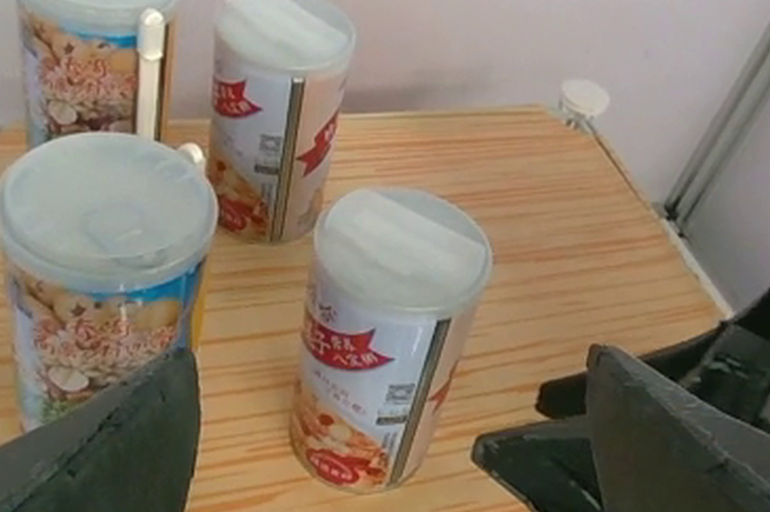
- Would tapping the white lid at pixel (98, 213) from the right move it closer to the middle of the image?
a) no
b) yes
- a) no
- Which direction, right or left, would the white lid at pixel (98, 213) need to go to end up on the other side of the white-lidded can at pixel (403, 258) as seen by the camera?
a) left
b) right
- b) right
